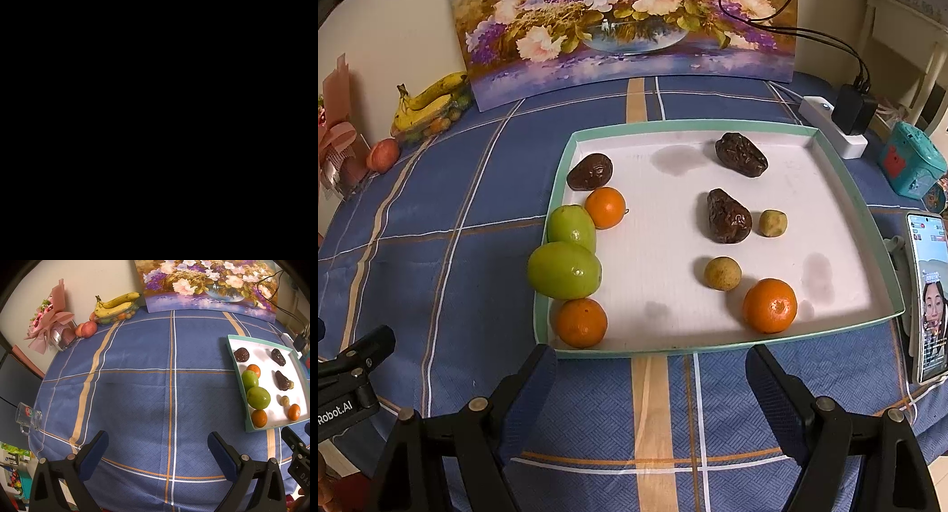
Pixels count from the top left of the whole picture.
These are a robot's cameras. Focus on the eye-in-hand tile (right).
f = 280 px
Looking at this photo, is the spot at pixel x=796, y=381 or the spot at pixel x=602, y=213 farther from where the picture was taken? the spot at pixel x=602, y=213
Which object, the spot at pixel x=872, y=372 or the spot at pixel x=659, y=508, has more distance to the camera? the spot at pixel x=872, y=372
Could you tell me how far apart the spot at pixel x=701, y=356 and the spot at pixel x=636, y=184 really are? (in millimeters) 167 mm
Which of the spot at pixel x=696, y=122 and the spot at pixel x=701, y=356 is at the greater distance from the camera? the spot at pixel x=696, y=122
depth from camera for the spot at pixel x=636, y=184
(in millimeters) 260 mm
Work out how far the spot at pixel x=796, y=381 is from the spot at pixel x=872, y=372. (in millimeters) 165 mm
What's the 3D distance the spot at pixel x=696, y=122 to the spot at pixel x=602, y=213? (in millimeters) 148 mm
